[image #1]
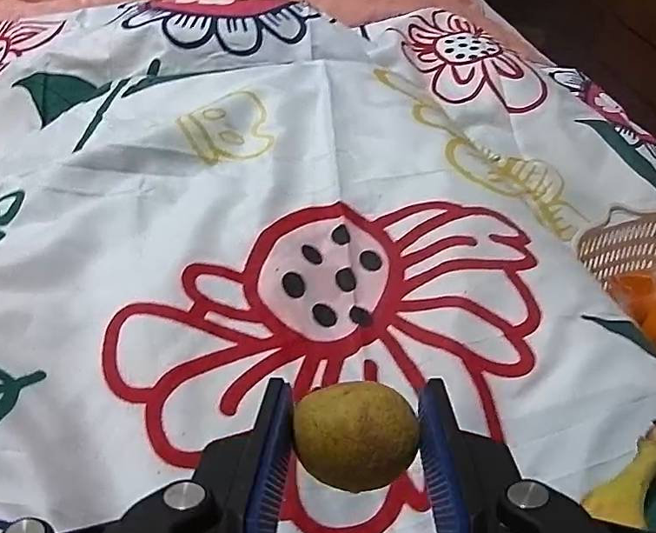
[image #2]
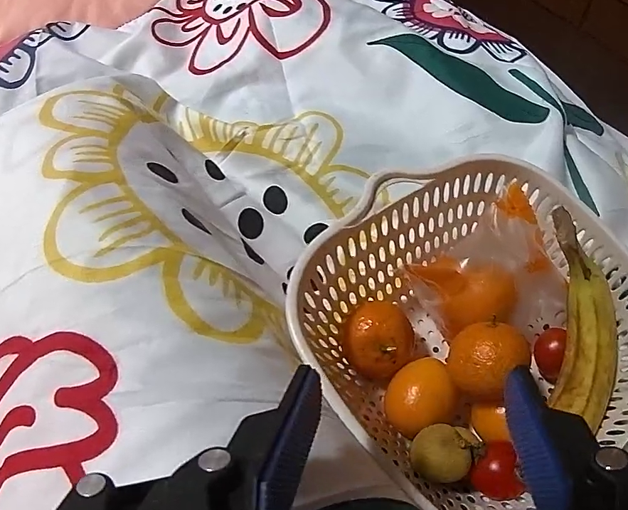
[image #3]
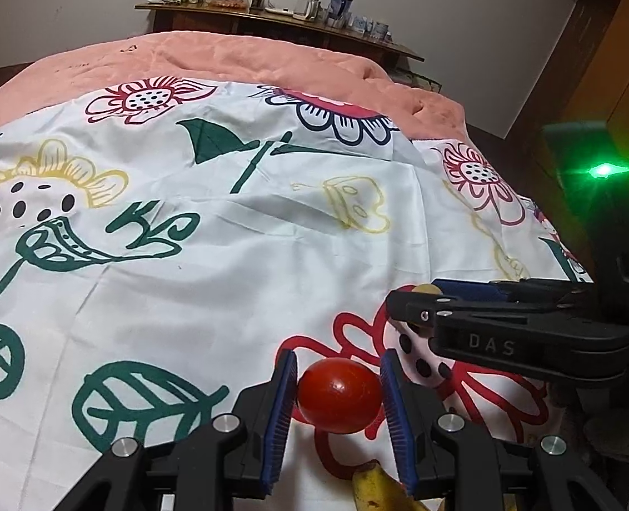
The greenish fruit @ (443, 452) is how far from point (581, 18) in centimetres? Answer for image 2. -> 191.7
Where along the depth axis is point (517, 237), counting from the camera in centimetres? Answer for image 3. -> 46.0
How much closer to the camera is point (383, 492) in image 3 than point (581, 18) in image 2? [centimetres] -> 126.7
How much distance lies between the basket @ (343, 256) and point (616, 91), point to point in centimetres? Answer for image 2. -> 179.9
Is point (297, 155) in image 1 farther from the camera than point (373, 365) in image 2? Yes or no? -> Yes
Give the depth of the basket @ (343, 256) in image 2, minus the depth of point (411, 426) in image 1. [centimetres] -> 9.6
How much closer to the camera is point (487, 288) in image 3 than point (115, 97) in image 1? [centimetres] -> 14.7
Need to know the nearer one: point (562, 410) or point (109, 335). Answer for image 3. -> point (109, 335)
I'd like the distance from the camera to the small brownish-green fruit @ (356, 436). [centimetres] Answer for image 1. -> 11.4
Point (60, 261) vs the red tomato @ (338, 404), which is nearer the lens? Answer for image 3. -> red tomato @ (338, 404)
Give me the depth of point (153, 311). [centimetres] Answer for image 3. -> 14.1
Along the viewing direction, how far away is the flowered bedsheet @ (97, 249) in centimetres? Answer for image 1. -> 23.6
